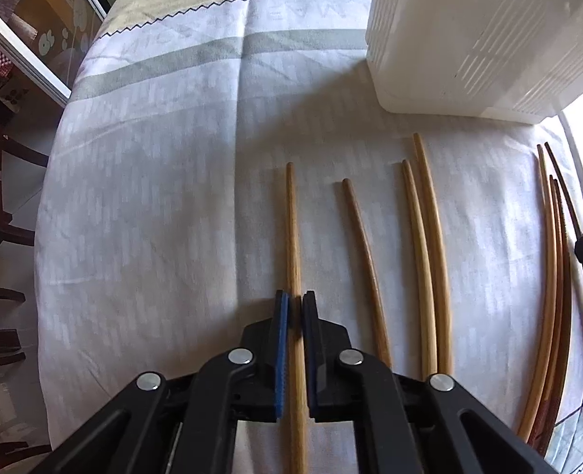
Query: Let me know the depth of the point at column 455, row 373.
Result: It's roughly 12.0 centimeters from the lens.
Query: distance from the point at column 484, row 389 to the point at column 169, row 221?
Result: About 19.2 centimeters apart.
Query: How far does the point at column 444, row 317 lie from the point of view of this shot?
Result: Close to 12.4 centimeters.
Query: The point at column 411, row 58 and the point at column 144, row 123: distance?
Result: Best guess: 15.0 centimeters.
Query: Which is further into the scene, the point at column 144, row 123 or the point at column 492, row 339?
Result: The point at column 144, row 123 sits farther back.
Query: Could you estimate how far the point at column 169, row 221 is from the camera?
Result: Close to 14.0 centimeters.
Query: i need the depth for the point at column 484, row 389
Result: Close to 11.7 centimeters.
